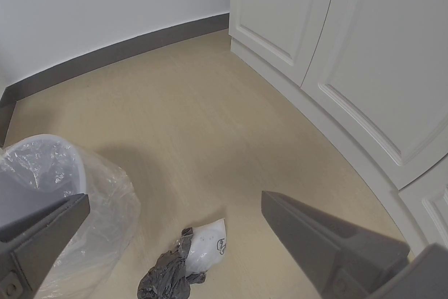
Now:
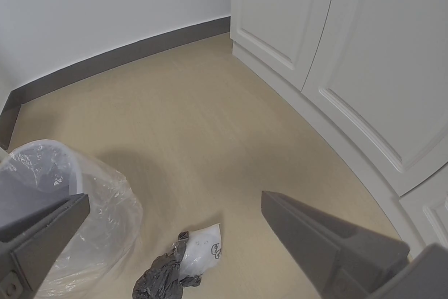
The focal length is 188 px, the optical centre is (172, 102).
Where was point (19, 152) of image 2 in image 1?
[14, 150]
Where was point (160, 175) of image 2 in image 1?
[161, 171]
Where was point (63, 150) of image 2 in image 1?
[64, 145]
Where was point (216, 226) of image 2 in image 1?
[220, 221]
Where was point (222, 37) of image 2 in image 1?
[221, 33]
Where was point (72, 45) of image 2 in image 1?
[69, 40]
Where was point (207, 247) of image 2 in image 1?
[212, 243]
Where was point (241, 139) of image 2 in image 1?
[241, 134]
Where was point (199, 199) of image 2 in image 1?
[202, 195]
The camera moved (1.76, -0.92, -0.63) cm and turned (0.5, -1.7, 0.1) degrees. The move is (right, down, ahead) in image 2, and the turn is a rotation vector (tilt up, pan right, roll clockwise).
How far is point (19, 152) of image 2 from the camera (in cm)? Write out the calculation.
Same point in image 1: (14, 150)
Lens distortion: too large to triangulate
Estimated depth ≈ 29.4 cm
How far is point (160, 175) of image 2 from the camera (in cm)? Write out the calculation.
Same point in image 1: (161, 171)
Lens distortion: small
With the camera's turn undone = (161, 171) rotated by (-0.5, 1.7, -0.1) degrees = (167, 173)
Parallax in x = 167 − 160 = 7 px, too small to triangulate
Estimated depth ≈ 48.4 cm
